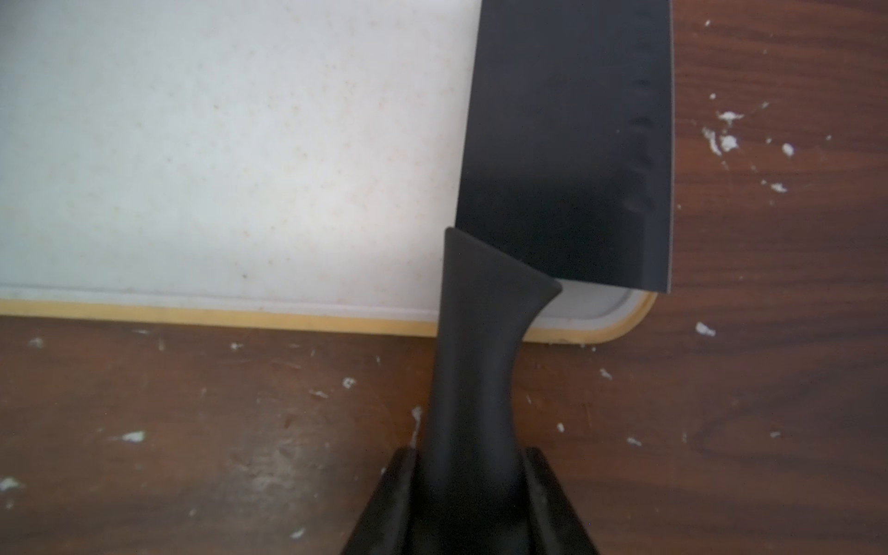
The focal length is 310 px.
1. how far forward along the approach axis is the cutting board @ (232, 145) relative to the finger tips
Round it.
about 5 centimeters
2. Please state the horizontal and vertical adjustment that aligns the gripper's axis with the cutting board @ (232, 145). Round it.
left by 8 centimeters and up by 8 centimeters
